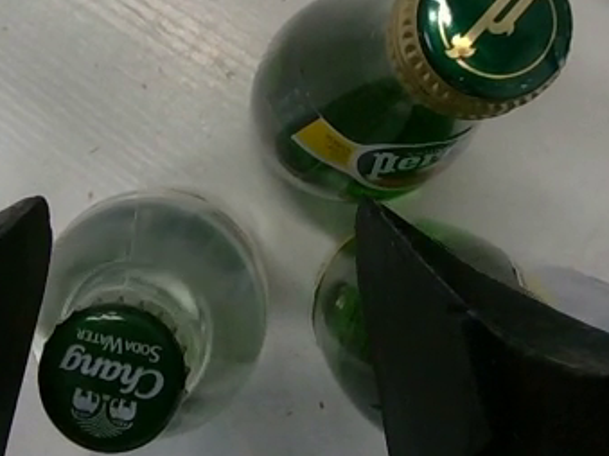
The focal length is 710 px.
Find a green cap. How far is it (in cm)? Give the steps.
Position in the image: (142, 318)
Endpoints: (74, 442), (149, 310)
Size in the image = √((149 − 74)² + (442 − 310)²) = 152 px
Physical size ≈ 2.7 cm
Depth = focal length × physical size ÷ size in the image = 710 × 2.7 ÷ 152 = 12.6 cm
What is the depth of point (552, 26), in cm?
11.1
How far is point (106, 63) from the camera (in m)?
0.30
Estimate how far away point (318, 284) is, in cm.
28.7
